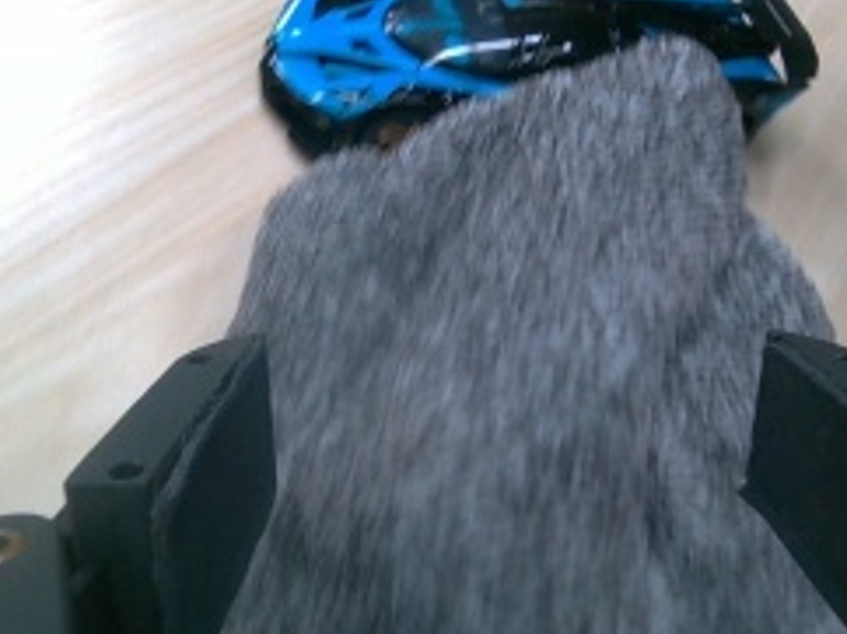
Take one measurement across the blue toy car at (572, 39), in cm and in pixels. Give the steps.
Real size ≈ 15.4 cm
Endpoints: (263, 54), (801, 28)
Size in pixels = sqrt((801 - 263)^2 + (54 - 28)^2) = 539 px
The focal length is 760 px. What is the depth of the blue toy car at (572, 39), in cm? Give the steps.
Distance = focal length * real size / size in pixels = 760 * 15.4 / 539 = 21.7 cm
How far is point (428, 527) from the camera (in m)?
0.114
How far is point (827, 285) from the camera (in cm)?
21.1
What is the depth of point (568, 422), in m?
0.124
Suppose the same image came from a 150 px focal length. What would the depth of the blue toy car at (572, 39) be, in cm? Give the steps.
Distance = focal length * real size / size in pixels = 150 * 15.4 / 539 = 4.3 cm
